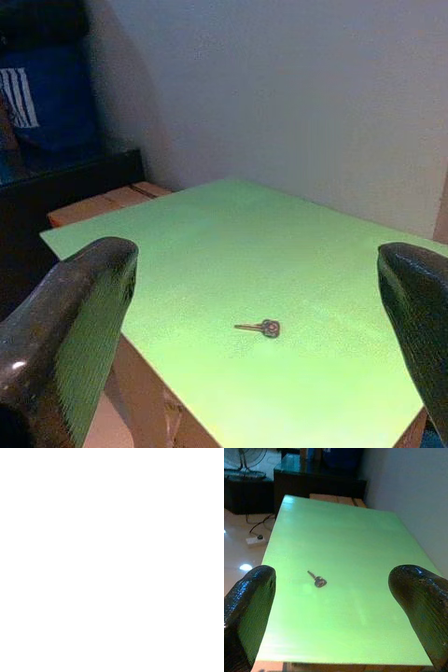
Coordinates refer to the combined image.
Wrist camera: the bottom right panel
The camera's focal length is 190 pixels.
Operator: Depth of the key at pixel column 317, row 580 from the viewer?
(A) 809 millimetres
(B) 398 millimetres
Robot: B
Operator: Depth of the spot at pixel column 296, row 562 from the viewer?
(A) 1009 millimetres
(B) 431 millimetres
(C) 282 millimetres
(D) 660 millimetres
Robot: B
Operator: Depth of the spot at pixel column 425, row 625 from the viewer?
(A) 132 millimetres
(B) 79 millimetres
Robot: B
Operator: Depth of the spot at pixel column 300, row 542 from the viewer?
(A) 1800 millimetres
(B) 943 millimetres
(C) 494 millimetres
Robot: C
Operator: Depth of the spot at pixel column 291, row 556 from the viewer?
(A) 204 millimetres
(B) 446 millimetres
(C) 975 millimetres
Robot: B
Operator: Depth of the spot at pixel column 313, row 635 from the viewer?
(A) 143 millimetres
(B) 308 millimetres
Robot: B
